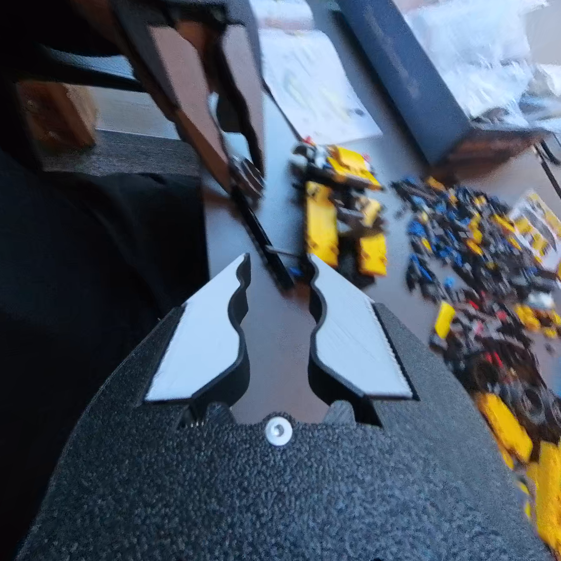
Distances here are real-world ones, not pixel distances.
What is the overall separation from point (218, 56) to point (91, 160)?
1003mm

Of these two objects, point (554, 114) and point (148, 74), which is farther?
point (554, 114)

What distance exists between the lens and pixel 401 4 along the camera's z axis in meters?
0.318

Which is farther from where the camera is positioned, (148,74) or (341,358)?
(148,74)

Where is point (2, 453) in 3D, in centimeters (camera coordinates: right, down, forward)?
(-13.7, 8.6, 11.6)

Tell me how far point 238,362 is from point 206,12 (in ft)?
0.735

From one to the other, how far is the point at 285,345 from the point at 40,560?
0.497 feet

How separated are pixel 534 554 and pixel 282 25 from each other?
1.527ft

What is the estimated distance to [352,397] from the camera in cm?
6.4

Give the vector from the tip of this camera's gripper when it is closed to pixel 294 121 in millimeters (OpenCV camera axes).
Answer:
(16, -165, 112)

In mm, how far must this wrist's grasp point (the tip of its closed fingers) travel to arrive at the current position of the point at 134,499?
126

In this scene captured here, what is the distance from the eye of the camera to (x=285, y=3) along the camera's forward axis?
0.306 metres

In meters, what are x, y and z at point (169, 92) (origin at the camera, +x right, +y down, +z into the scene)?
(-0.071, -0.120, 0.151)

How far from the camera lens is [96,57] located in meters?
0.240

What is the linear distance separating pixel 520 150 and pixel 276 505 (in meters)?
0.543

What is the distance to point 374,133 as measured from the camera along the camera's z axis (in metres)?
0.303

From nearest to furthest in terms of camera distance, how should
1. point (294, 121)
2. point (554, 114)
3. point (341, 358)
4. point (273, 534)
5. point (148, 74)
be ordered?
point (273, 534)
point (341, 358)
point (148, 74)
point (294, 121)
point (554, 114)

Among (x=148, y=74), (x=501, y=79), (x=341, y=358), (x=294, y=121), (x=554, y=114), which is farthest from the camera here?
(x=501, y=79)

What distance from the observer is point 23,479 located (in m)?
0.127

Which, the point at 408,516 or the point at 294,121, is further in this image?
the point at 294,121

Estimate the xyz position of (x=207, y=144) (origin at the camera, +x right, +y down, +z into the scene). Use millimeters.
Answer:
(-54, -100, 174)

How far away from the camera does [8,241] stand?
0.132m

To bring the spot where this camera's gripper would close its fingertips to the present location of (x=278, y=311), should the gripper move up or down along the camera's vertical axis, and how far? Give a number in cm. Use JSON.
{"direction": "down", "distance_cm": 3.9}

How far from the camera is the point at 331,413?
0.058 meters

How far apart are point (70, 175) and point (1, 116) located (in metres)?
0.124

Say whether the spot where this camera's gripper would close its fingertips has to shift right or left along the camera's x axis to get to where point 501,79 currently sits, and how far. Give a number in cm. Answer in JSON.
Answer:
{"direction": "right", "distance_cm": 30.5}

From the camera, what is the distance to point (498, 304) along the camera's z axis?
0.869 ft
